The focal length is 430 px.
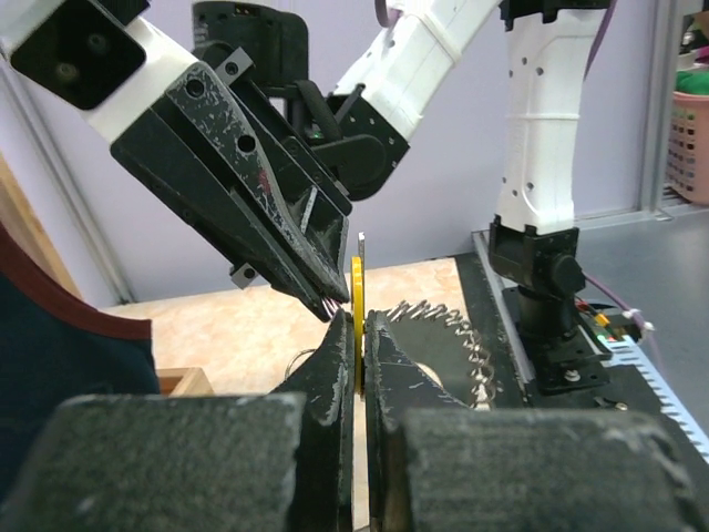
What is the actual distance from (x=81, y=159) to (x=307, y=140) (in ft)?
2.340

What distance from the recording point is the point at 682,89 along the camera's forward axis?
66.7 centimetres

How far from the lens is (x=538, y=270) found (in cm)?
42.9

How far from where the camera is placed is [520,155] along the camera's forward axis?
16.20 inches

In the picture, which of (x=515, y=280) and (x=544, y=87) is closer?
(x=544, y=87)

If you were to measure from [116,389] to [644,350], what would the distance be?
20.25 inches

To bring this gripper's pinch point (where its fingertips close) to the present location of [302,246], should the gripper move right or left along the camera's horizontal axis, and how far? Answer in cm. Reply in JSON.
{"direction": "left", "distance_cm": 2.3}

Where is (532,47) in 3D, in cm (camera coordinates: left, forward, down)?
(-14.8, 37.0, -18.9)

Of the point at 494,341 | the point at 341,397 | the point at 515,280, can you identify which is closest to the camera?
the point at 341,397

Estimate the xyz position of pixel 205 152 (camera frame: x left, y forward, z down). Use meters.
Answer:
(0.067, 0.188, -0.050)

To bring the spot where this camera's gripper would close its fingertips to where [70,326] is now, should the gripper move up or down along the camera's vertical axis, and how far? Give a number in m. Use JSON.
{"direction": "down", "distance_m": 0.024}

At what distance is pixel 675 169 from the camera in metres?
0.718

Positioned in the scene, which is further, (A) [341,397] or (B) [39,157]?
(B) [39,157]

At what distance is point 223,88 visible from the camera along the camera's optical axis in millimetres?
183

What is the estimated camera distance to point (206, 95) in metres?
0.183

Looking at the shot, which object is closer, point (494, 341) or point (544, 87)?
point (544, 87)

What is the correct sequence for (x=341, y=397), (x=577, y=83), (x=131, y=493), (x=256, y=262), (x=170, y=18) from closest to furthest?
1. (x=131, y=493)
2. (x=341, y=397)
3. (x=256, y=262)
4. (x=577, y=83)
5. (x=170, y=18)

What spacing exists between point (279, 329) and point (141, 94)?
49.0cm

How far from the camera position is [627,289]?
55.8 cm

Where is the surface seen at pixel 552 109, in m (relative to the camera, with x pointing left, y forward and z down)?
(-0.170, 0.379, -0.139)

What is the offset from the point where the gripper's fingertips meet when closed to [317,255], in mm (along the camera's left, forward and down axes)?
(18, 22, -24)

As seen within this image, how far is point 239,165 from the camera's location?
0.593 ft

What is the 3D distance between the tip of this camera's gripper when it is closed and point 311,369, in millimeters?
57

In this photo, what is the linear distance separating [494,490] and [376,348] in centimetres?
7.8

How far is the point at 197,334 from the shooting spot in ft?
2.268

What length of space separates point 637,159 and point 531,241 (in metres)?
0.435

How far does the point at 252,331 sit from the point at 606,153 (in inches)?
25.24
